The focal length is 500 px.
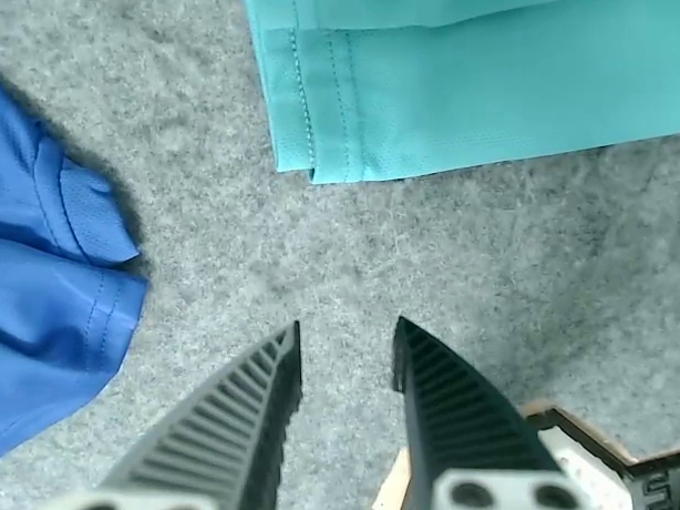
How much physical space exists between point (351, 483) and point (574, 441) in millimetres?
109

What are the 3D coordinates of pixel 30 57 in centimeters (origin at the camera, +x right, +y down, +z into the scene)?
(-10.9, -7.0, 17.7)

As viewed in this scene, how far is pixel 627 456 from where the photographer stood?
0.819 feet

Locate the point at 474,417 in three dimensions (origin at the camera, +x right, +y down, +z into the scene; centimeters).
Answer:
(2.5, 3.1, 9.4)

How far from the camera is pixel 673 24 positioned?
0.173m

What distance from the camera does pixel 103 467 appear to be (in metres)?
0.248

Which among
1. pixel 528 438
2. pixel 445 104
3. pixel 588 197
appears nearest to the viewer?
pixel 528 438

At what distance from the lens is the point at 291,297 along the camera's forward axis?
213mm

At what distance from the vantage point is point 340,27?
16.3 cm

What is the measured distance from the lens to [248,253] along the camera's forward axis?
0.674 ft

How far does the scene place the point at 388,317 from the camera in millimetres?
217

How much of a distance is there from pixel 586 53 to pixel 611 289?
0.326 ft

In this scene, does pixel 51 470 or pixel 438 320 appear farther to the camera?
pixel 51 470

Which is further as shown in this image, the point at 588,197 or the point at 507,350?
the point at 507,350

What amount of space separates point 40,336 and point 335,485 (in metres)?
0.153

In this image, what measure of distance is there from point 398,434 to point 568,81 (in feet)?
0.550

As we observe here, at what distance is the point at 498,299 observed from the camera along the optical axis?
21.5cm

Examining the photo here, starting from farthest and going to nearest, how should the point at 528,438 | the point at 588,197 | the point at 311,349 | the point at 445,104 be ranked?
1. the point at 311,349
2. the point at 588,197
3. the point at 445,104
4. the point at 528,438

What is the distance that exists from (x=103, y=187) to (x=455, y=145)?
129 millimetres

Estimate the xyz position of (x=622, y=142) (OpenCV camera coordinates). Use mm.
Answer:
(102, -40, 180)

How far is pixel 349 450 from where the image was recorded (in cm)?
24.4

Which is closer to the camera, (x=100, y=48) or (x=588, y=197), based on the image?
(x=100, y=48)

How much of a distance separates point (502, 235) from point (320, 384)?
4.09 inches
